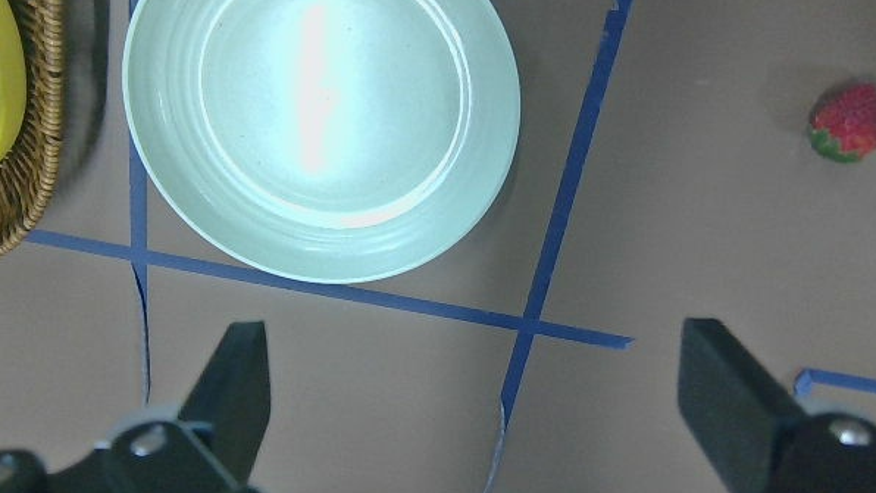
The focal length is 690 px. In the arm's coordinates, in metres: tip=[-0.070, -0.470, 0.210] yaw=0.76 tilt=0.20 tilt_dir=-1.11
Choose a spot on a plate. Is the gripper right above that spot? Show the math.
Plate: pixel (321, 83)
Going straight down, the gripper lands at: (476, 93)
Gap right in the image ≈ -0.080 m
Gap up in the image ≈ 0.003 m
Image right, in the arm's axes = (cos(yaw), sin(yaw)) = (cos(0.76), sin(0.76)) = (0.725, 0.689)
Image up, in the arm's axes = (-sin(yaw), cos(yaw)) = (-0.689, 0.725)
Move = gap right × image right + gap up × image up = -0.080 × (0.725, 0.689) + 0.003 × (-0.689, 0.725) = (-0.060, -0.053) m
Goal = tip + move = (-0.070, -0.470) + (-0.060, -0.053) = (-0.130, -0.523) m
Distance to move = √((-0.060)² + (-0.053)²) = 0.080 m
Lined up (within 0.02 m)? 0.080 ≥ 0.02, so no
